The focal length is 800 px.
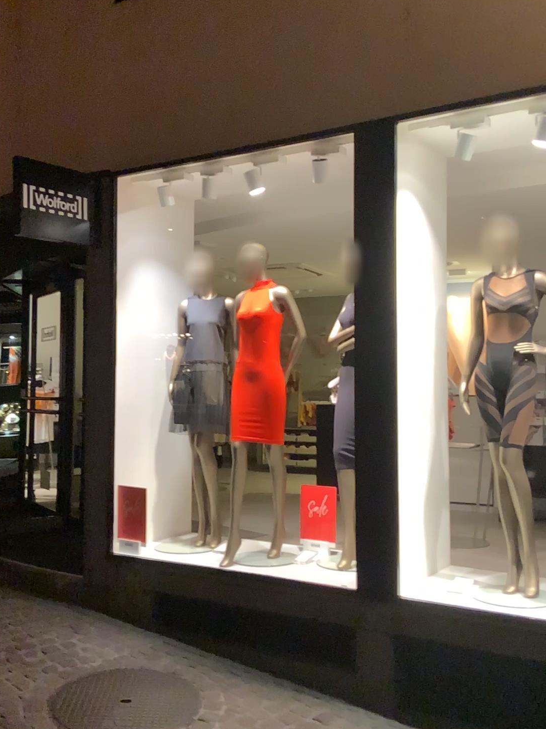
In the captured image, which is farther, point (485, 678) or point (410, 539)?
point (410, 539)

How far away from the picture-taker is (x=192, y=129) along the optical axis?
15.4 ft

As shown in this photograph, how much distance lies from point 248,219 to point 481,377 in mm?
1784

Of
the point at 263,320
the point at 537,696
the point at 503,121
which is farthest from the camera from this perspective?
the point at 263,320

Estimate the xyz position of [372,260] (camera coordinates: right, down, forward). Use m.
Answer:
(0.53, -0.55, 4.24)

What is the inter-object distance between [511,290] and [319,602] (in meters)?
1.88

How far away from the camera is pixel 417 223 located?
4.22 meters

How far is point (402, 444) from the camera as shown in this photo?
13.4 ft

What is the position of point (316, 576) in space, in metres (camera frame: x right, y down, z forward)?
(0.23, 1.12, 4.23)

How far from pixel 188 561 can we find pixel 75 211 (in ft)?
7.26

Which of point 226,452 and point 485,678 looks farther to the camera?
point 226,452

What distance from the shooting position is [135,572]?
483 centimetres

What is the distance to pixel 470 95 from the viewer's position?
3763mm

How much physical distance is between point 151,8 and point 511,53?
90.9 inches

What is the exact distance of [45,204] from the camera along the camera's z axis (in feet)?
16.0

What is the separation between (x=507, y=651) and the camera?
3624 millimetres

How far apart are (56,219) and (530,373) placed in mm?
2951

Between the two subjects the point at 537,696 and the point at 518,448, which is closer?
the point at 537,696

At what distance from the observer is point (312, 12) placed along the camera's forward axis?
4252mm

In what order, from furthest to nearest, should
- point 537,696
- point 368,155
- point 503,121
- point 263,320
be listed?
point 263,320 → point 368,155 → point 503,121 → point 537,696

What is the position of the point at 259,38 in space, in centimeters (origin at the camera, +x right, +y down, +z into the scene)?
(-7, -183, 443)

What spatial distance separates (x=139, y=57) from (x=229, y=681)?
3.63m

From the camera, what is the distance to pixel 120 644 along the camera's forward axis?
4.42m
